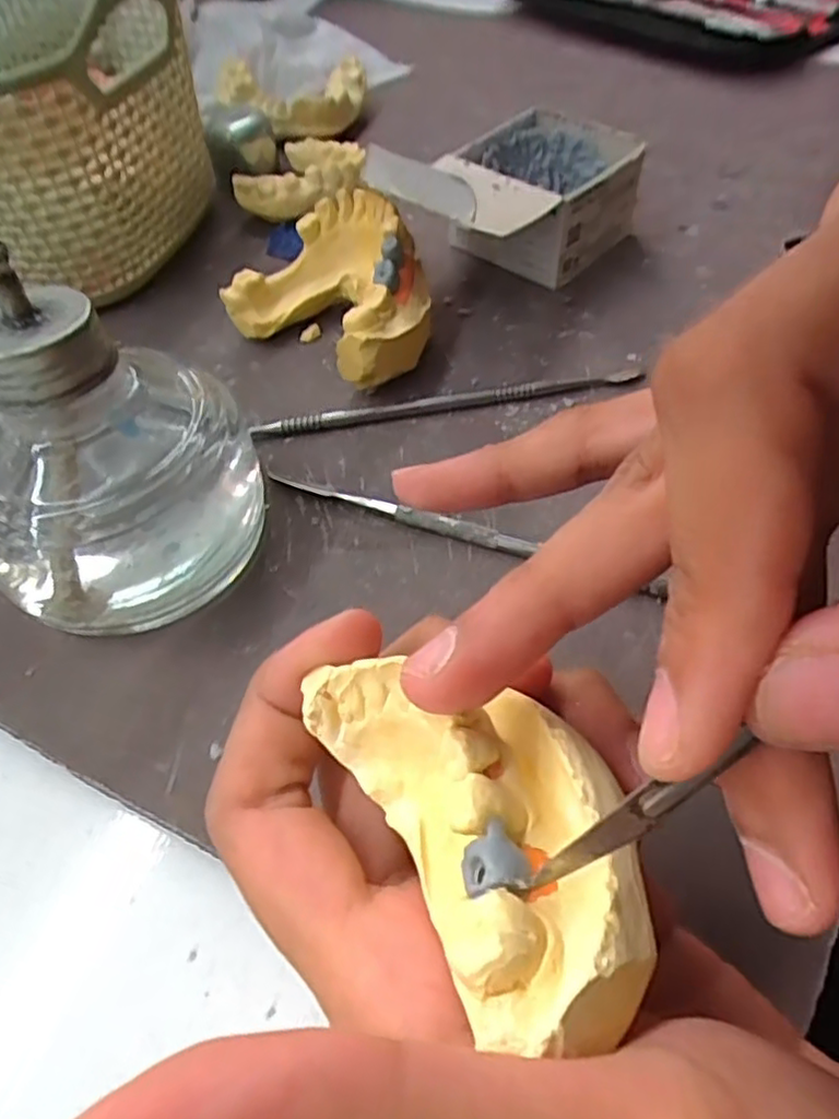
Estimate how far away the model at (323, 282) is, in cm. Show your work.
Edge pixels: (243, 337), (394, 205)
Real span parallel to the image plane ≈ 6.9 cm
Apparent span = √((394 - 243)² + (337 - 205)²) = 201 px
Focal length ≈ 720 px
Distance = focal length × real span / apparent span = 720 × 6.9 / 201 = 24.7 cm
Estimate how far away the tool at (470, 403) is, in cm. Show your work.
Edge pixels: (248, 433), (644, 373)
Real span parallel to the image plane ≈ 13.3 cm
Apparent span = √((644 - 248)² + (433 - 373)²) = 401 px
Distance = focal length × real span / apparent span = 720 × 13.3 / 401 = 23.9 cm
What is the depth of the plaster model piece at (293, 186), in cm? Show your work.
Edge pixels: (242, 208), (358, 144)
Real span parallel to the image plane ≈ 5.8 cm
Apparent span = √((358 - 242)² + (208 - 144)²) = 132 px
Distance = focal length × real span / apparent span = 720 × 5.8 / 132 = 31.6 cm
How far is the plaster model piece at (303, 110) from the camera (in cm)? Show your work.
Edge pixels: (216, 95), (367, 92)
Real span parallel to the image plane ≈ 7.4 cm
Apparent span = √((367 - 216)² + (95 - 92)²) = 151 px
Distance = focal length × real span / apparent span = 720 × 7.4 / 151 = 35.3 cm
